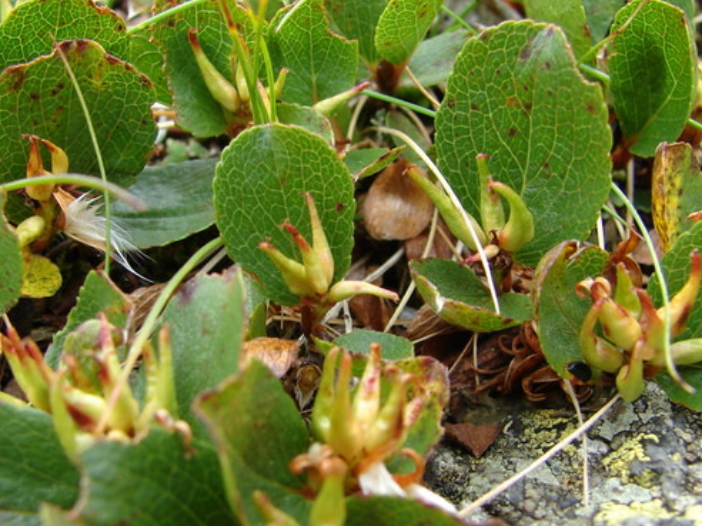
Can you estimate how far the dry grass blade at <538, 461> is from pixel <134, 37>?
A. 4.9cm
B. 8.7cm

A

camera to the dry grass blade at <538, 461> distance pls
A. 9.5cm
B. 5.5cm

A

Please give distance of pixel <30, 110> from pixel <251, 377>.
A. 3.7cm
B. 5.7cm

A

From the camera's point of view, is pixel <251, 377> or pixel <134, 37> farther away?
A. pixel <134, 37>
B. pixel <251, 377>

A

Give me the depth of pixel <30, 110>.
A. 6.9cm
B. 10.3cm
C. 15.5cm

B

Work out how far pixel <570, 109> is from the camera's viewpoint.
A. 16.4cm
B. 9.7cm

B

